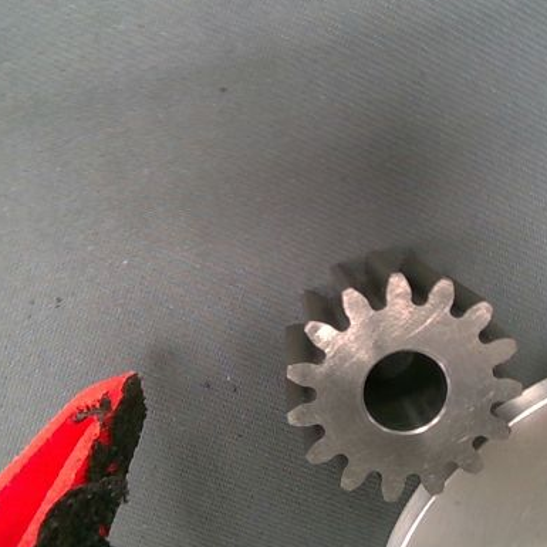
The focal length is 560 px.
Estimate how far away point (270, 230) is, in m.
0.118
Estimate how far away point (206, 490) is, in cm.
12.9
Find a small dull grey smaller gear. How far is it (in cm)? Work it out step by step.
Location: (407, 415)
Opposite edges: (302, 326), (486, 438)
Apparent span = sqrt((486 - 302)^2 + (438 - 326)^2) = 215 px
Physical span: about 3.9 cm
Distance = focal length * physical span / apparent span = 560 * 3.9 / 215 = 10.2 cm
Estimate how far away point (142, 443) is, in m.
0.125
